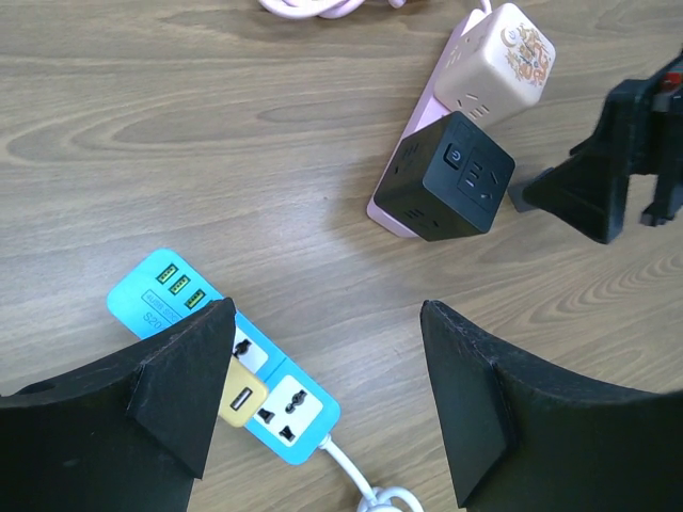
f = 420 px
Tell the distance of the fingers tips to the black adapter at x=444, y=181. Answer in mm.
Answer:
about 133 mm
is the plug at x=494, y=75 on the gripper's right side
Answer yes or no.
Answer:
yes
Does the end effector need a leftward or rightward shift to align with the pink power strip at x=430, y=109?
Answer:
right
